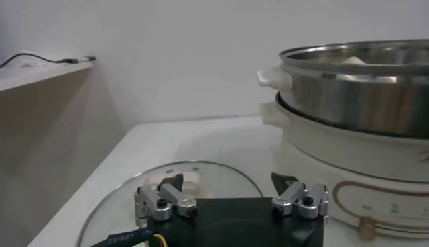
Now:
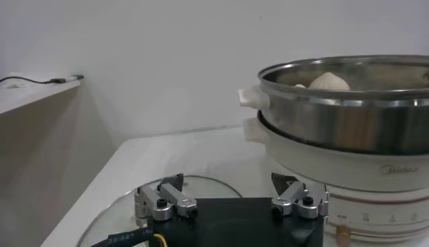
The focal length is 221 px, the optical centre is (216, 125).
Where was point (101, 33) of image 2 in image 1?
[114, 13]
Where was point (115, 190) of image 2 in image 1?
[124, 172]
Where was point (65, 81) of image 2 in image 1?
[77, 62]
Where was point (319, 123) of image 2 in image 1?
[348, 103]
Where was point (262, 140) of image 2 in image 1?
[280, 123]
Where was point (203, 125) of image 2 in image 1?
[214, 113]
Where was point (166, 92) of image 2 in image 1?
[178, 77]
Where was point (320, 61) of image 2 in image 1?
[346, 46]
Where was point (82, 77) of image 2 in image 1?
[94, 59]
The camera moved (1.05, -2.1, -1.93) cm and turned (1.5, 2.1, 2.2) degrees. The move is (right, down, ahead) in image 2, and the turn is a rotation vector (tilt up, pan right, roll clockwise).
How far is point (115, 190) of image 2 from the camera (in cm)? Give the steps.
Same point in image 1: (124, 172)
Lens distortion: small
Without the rotation = (124, 172) rotated by (-1.5, -2.1, -2.2) degrees = (116, 183)
Shift in y = 183 − 190 = -7 px, too small to triangulate
Estimated depth ≈ 47.9 cm
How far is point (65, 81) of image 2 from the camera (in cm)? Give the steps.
Same point in image 1: (77, 62)
Lens distortion: small
Without the rotation = (77, 62) rotated by (-1.5, -2.1, -2.2) degrees = (64, 72)
Shift in y = 72 − 81 = -9 px, too small to triangulate
Estimated depth ≈ 60.8 cm
